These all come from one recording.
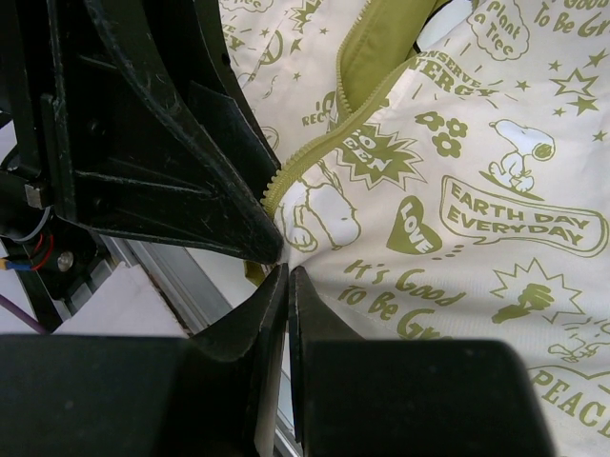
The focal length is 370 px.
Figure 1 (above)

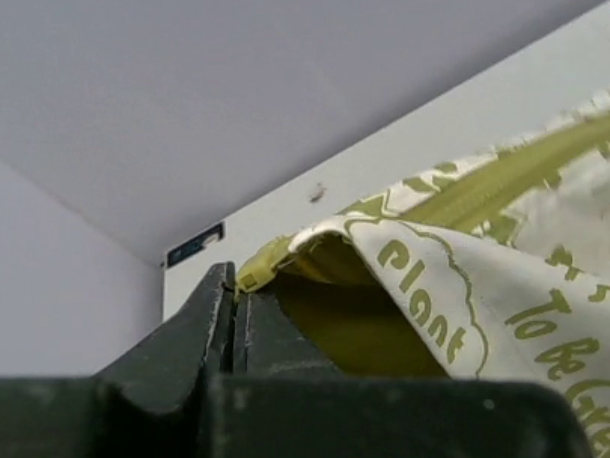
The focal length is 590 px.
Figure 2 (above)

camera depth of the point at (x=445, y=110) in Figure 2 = 28.8 inches
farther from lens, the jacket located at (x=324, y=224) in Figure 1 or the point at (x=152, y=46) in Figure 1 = The jacket located at (x=324, y=224) in Figure 1
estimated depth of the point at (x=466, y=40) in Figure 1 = 8.8 inches
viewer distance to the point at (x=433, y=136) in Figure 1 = 8.0 inches
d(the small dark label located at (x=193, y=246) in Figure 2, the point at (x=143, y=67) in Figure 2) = 11.6 inches
